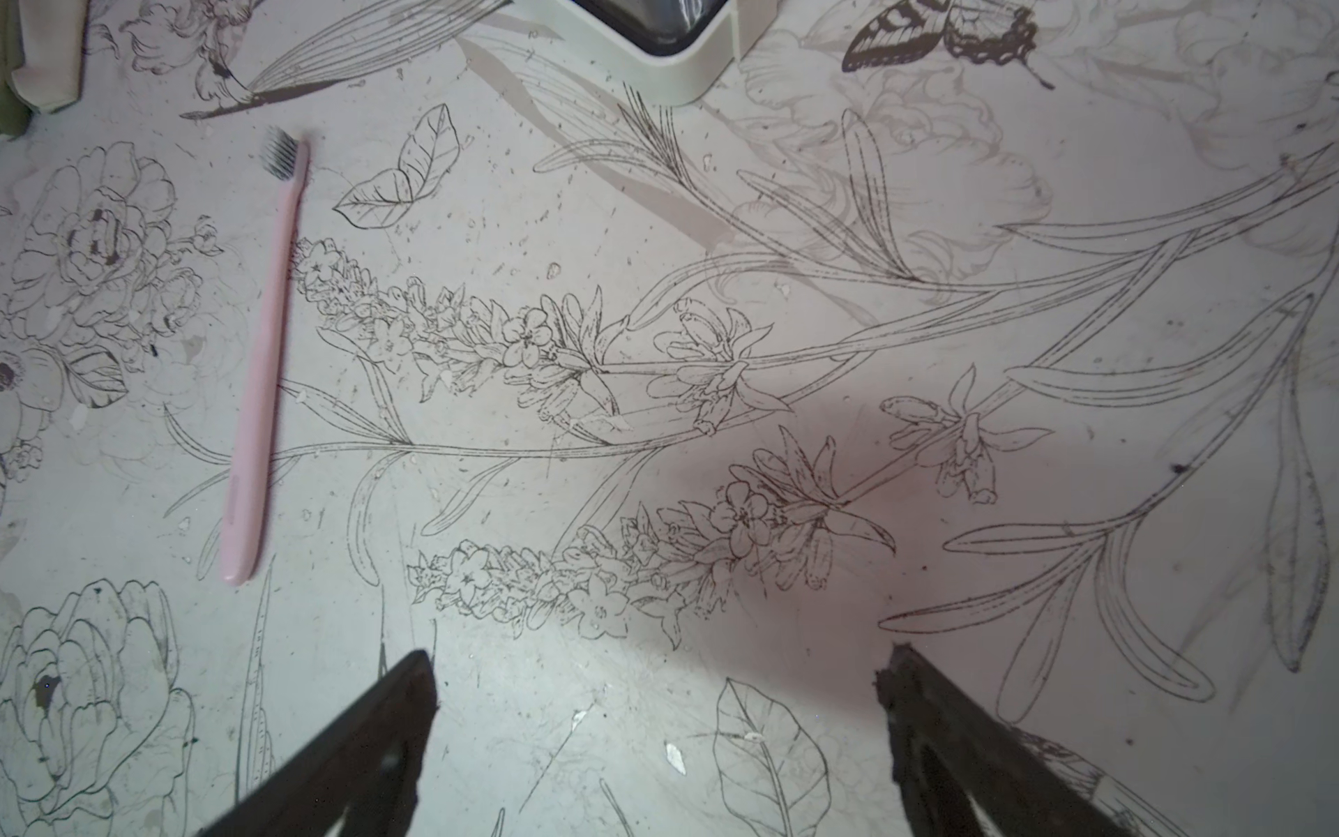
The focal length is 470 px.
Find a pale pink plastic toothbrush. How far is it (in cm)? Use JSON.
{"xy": [286, 152], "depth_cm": 20.8}
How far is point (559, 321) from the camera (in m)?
0.179
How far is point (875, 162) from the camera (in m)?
0.163
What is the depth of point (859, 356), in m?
0.155
